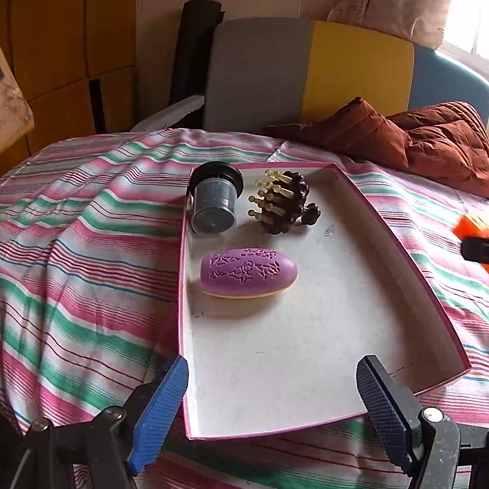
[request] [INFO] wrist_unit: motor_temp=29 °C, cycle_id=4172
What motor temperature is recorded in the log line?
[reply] The recorded motor temperature is 29 °C.
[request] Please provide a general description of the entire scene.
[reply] A shallow white tray with a pink rim rests on a striped cloth and holds a purple oval object, a clear container with a black top, and a dark item with yellowish prongs. Two gripper fingers with blue pads are visible in the foreground. A cushioned surface in grey, yellow and blue and a rust-coloured quilted item appear in the background.
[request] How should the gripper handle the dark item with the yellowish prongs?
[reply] Grip gently, avoiding the prongs.
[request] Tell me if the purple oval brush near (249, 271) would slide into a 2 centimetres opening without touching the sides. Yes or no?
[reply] no
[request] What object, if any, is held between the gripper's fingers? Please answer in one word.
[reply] Nothing
